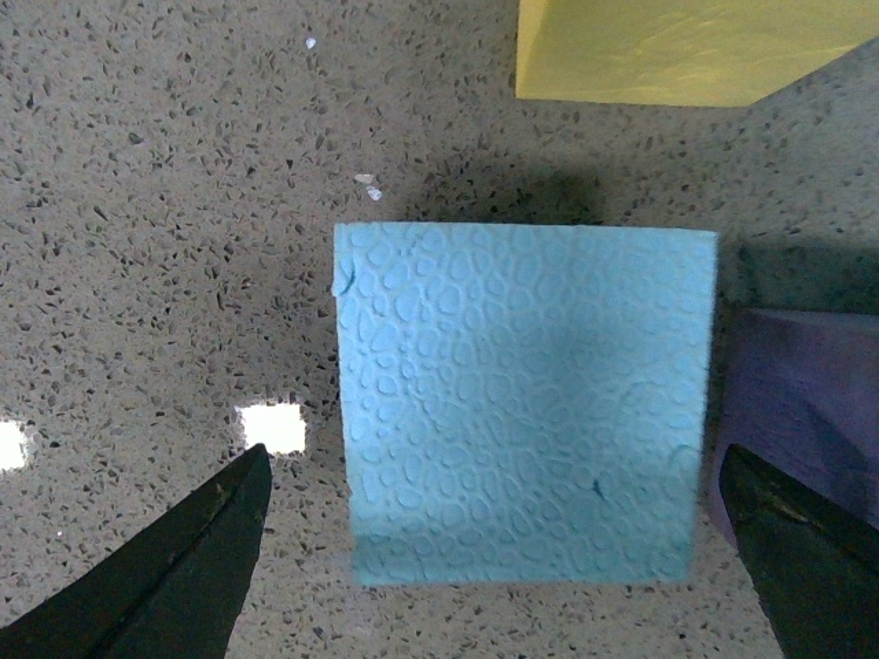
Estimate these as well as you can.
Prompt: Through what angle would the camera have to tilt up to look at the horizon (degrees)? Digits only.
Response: 83

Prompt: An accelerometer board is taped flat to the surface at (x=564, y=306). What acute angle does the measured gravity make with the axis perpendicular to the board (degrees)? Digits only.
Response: 1

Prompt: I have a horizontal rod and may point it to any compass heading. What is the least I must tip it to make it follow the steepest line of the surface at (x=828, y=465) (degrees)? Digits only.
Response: 88

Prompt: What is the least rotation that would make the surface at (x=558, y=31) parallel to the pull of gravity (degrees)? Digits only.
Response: 1

